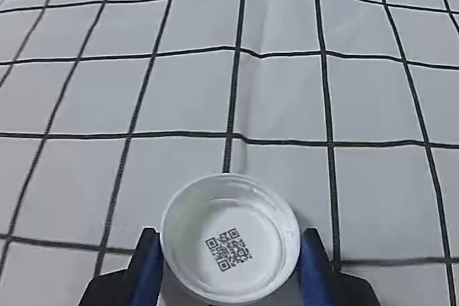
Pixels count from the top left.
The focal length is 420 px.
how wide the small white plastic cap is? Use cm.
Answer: 4.3 cm
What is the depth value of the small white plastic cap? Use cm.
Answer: 12.9 cm
